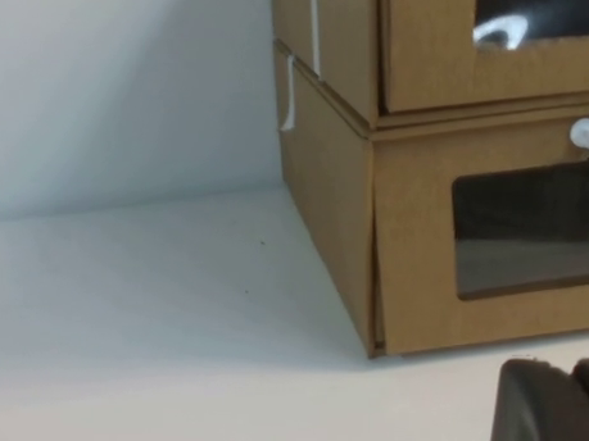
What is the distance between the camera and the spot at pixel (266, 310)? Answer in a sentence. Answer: The z-distance from the camera to the spot at pixel (266, 310) is 56.5 cm.
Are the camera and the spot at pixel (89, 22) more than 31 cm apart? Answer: yes
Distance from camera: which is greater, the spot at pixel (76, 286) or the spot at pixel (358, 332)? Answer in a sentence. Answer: Given the spot at pixel (76, 286) and the spot at pixel (358, 332), the farther one from the lens is the spot at pixel (76, 286).
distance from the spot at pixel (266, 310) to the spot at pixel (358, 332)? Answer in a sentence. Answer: From the spot at pixel (266, 310) to the spot at pixel (358, 332) it is 8.0 cm.
